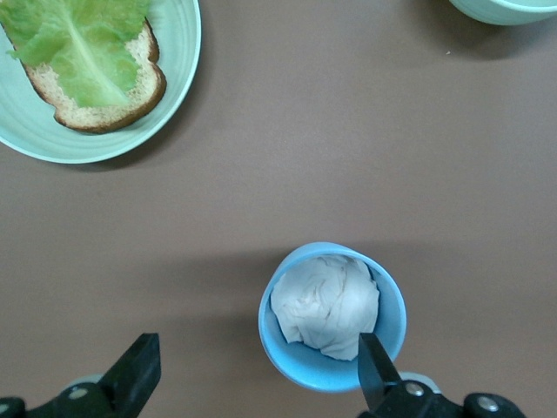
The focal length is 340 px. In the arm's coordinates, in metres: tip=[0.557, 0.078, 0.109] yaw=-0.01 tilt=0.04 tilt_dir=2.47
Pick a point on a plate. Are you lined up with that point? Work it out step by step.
Plate: pixel (30, 130)
Going straight down, the gripper lands at: (264, 318)
Error right in the picture ~ -0.193 m
Error up in the picture ~ 0.127 m
Picture right, in the arm's axes = (cos(yaw), sin(yaw)) = (cos(-0.01), sin(-0.01)) = (1.000, -0.010)
Picture up, in the arm's axes = (-sin(yaw), cos(yaw)) = (0.010, 1.000)
Move = error right * picture right + error up * picture up = -0.193 * (1.000, -0.010) + 0.127 * (0.010, 1.000) = (-0.192, 0.129) m
Target = tip + move = (0.557, 0.078) + (-0.192, 0.129) = (0.365, 0.207) m
Length of the move = sqrt((-0.192)**2 + 0.129**2) = 0.231 m
Lined up (within 0.02 m)? 0.231 >= 0.02, so no
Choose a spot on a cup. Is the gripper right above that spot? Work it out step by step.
Cup: pixel (322, 374)
Going straight down, the gripper lands at: (264, 318)
Error right in the picture ~ 0.032 m
Error up in the picture ~ -0.035 m
Picture right, in the arm's axes = (cos(yaw), sin(yaw)) = (cos(-0.01), sin(-0.01)) = (1.000, -0.010)
Picture up, in the arm's axes = (-sin(yaw), cos(yaw)) = (0.010, 1.000)
Move = error right * picture right + error up * picture up = 0.032 * (1.000, -0.010) + (-0.035) * (0.010, 1.000) = (0.032, -0.035) m
Target = tip + move = (0.557, 0.078) + (0.032, -0.035) = (0.589, 0.043) m
Length of the move = sqrt(0.032**2 + (-0.035)**2) = 0.047 m
Lined up (within 0.02 m)? 0.047 >= 0.02, so no
